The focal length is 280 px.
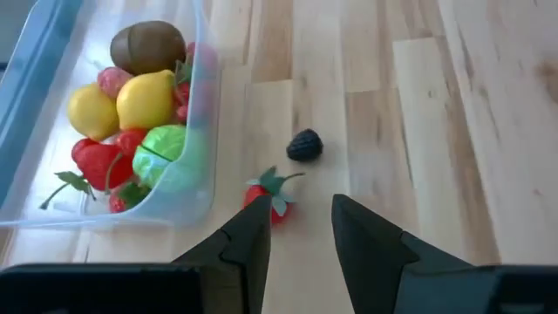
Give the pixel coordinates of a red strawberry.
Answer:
[255,194]

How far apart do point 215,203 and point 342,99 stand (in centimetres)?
13.2

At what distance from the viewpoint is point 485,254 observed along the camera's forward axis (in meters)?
0.174

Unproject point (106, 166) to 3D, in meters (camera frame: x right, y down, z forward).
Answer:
(-0.132, 0.005, 0.212)

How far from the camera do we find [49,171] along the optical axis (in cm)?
26.2

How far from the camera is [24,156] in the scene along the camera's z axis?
274 mm

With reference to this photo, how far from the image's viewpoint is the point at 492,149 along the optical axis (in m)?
0.196

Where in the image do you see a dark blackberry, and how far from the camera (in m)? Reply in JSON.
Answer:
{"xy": [304, 145], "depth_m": 0.204}

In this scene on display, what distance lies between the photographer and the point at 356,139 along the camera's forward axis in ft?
0.715

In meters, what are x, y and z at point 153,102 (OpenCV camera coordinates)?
(-0.102, -0.046, 0.223)

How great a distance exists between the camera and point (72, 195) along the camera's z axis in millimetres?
248

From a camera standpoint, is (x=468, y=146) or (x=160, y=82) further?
(x=160, y=82)

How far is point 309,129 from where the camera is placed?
0.683ft

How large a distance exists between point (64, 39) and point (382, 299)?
16.43 inches

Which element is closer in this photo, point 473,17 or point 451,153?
point 451,153

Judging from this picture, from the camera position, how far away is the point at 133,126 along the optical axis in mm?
223

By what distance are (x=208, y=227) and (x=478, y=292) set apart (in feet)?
0.640

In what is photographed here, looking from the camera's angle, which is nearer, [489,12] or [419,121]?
[419,121]

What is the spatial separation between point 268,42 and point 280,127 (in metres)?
0.094
